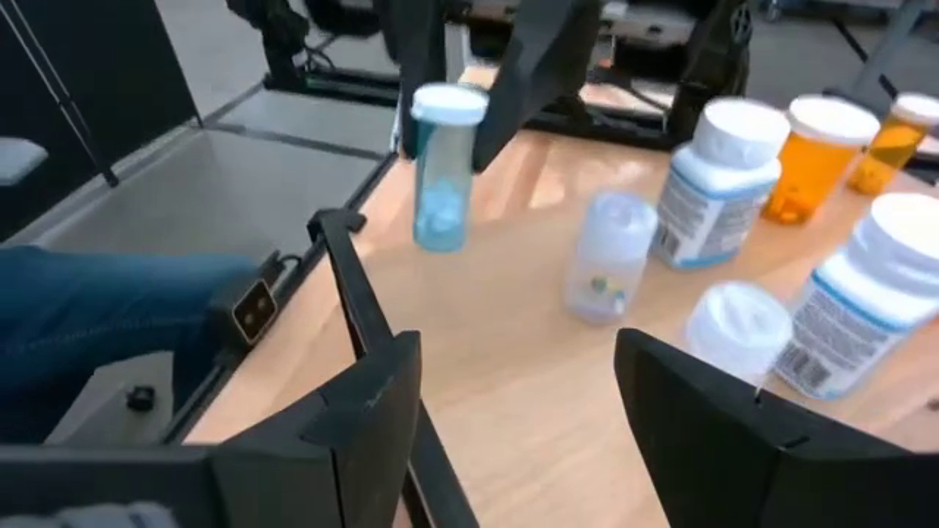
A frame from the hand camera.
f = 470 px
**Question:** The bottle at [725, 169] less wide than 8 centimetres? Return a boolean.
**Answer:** True

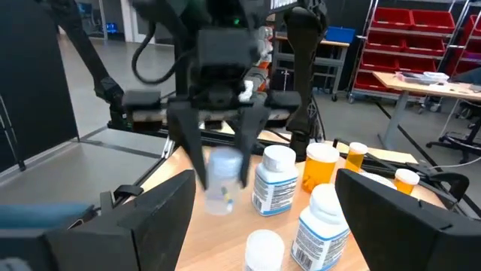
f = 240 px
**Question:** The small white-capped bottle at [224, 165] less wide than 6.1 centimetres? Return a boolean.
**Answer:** True

